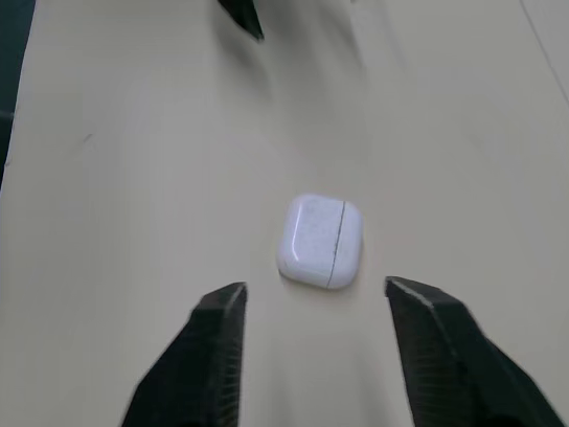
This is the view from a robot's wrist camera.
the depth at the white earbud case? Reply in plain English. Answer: Relative to the camera, the white earbud case sits at a depth of 20.8 centimeters.
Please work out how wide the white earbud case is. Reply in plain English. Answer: A gripper closing on the white earbud case needs an opening of about 4.1 centimeters.
